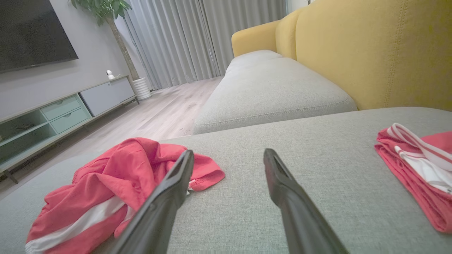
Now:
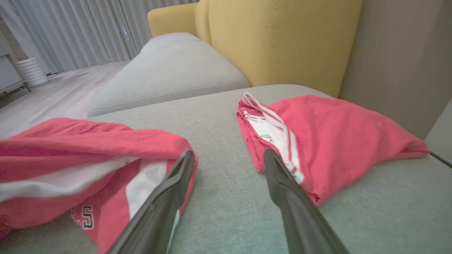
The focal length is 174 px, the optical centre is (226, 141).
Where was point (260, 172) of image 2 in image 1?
[439, 231]
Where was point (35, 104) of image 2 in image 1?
[142, 114]
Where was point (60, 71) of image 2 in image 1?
[159, 88]
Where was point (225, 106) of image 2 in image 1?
[351, 133]
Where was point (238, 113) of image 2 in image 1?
[379, 146]
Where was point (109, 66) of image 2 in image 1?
[196, 84]
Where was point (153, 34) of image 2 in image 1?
[235, 53]
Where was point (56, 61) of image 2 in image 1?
[157, 80]
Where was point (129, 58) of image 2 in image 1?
[212, 76]
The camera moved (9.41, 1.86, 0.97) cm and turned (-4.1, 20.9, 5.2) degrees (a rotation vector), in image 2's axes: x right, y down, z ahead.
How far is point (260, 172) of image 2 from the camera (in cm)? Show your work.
Match in image 1: (439, 231)
Lens distortion: too large to triangulate
Depth by eye: about 19.4 cm
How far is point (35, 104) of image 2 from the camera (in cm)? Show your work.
Match in image 1: (142, 114)
Lens distortion: too large to triangulate
Depth by eye: about 170.3 cm
